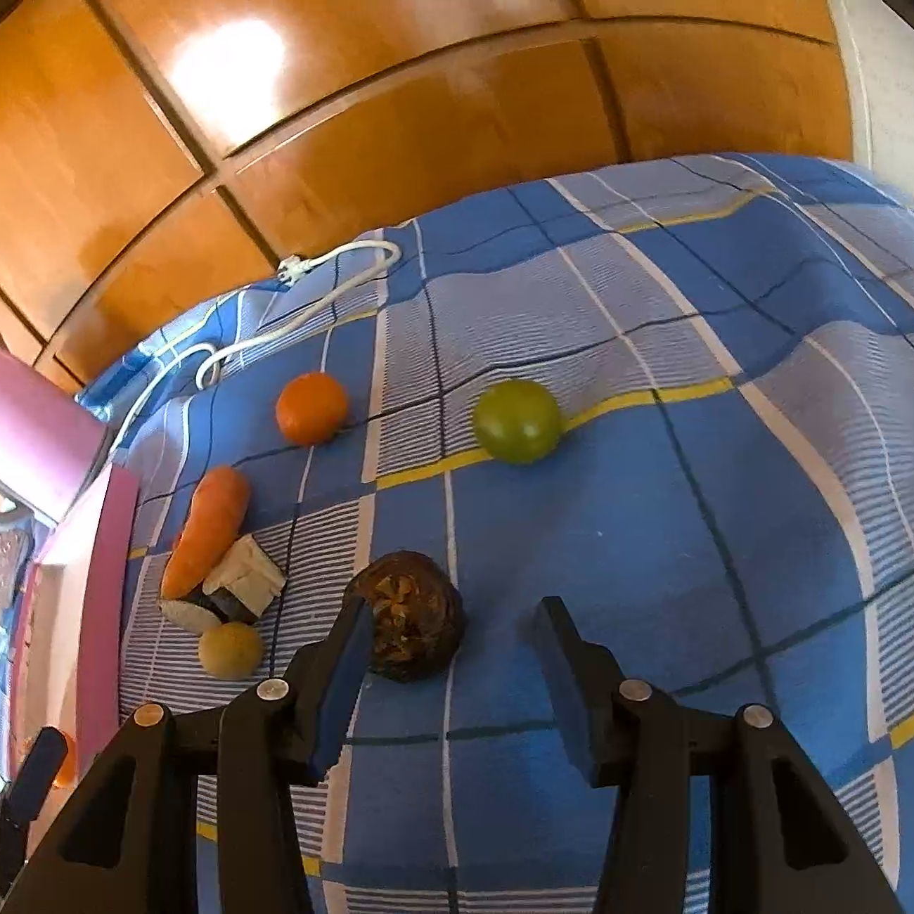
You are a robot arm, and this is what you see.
Prompt: Taking the carrot at pixel (208,530) as the fixed target, in which direction, right or left, must the green fruit at pixel (517,420) travel within the frame?
Response: left

Prompt: In the image, does the dark brown fruit at pixel (412,625) appear up or down from the green fruit at pixel (517,420)?
Response: down

Prompt: Which direction in the image, down or up, should the blue checked cloth at pixel (707,562) be moved toward the green fruit at pixel (517,420)?
Response: up

